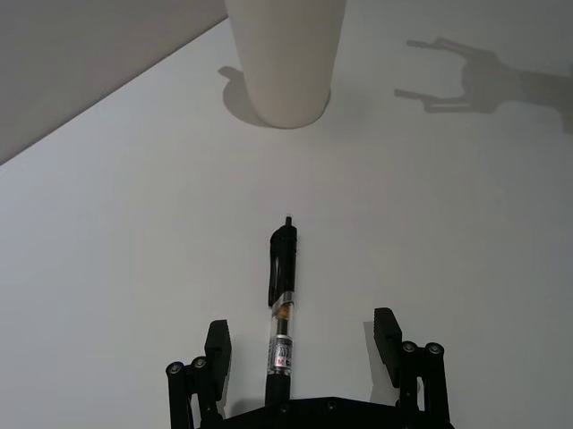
| depth of the surface at (207, 120) | 0.30 m |
| the surface at (207, 196) camera range | 0.25 m |
| the surface at (30, 201) camera distance | 0.23 m |
| the surface at (89, 130) z-depth | 0.29 m |
